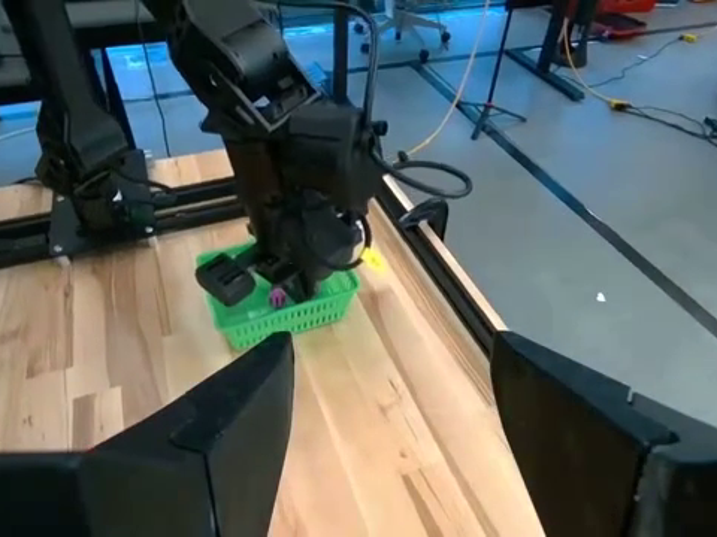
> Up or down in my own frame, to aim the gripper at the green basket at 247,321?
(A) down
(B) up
A
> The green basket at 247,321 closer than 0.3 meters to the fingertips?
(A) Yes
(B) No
B
